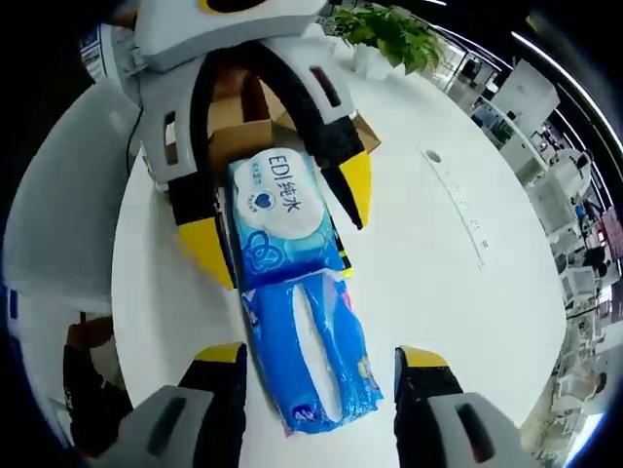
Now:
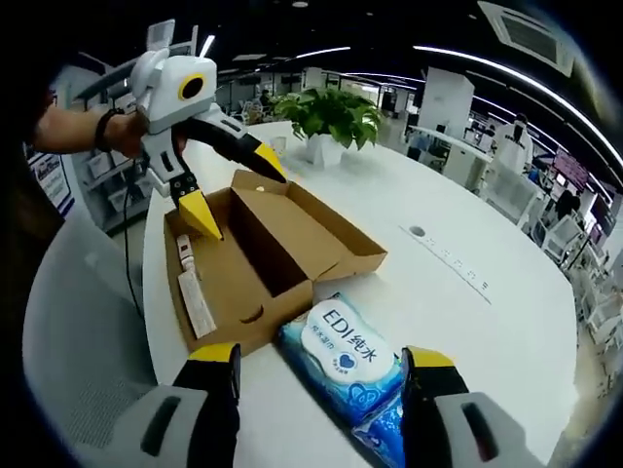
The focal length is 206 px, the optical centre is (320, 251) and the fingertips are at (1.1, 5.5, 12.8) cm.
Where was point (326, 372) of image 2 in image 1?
[237, 205]
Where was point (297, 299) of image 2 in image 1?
[254, 138]
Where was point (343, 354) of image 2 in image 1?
[264, 193]
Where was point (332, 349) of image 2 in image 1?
[257, 185]
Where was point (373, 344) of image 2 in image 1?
[303, 197]
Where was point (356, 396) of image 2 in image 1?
[255, 246]
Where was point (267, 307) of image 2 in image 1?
[219, 133]
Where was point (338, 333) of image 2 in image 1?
[273, 175]
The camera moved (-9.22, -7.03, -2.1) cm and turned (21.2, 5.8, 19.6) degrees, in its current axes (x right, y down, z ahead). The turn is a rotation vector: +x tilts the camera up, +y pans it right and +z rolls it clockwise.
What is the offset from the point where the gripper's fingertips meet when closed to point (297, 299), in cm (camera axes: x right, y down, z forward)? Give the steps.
Match in image 1: (254, 138)
Lens distortion: too large to triangulate
Depth by eye ≈ 23.1 cm
Right of the camera ≈ -2.7 cm
Down from the camera ≈ 5.5 cm
Offset = (right, down, depth) − fingertips = (-2.7, 5.5, 23.1) − (1.1, 5.5, 12.8) = (-3.8, 0.0, 10.3) cm
Would closing now pinch that exact spot? no
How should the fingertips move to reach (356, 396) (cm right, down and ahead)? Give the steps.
Match in image 1: (255, 246)
Lens distortion: too large to triangulate
Depth by eye ≈ 16.3 cm
Right of the camera ≈ 3.5 cm
Down from the camera ≈ 14.2 cm
Offset = (right, down, depth) − fingertips = (3.5, 14.2, 16.3) − (1.1, 5.5, 12.8) = (2.4, 8.7, 3.5) cm
Would closing now pinch that exact spot? no
